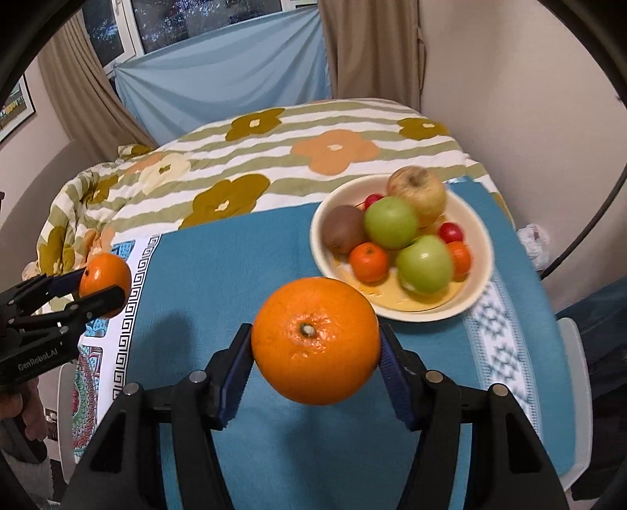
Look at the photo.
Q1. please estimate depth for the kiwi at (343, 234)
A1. 234 mm

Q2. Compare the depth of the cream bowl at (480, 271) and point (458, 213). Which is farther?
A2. point (458, 213)

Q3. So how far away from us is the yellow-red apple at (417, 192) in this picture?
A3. 225 mm

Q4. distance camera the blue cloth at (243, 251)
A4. 287 mm

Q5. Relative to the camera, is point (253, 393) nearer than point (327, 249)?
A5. yes

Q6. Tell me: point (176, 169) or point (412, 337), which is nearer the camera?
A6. point (412, 337)

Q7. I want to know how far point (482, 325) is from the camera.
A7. 199 mm

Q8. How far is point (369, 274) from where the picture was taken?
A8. 222 mm

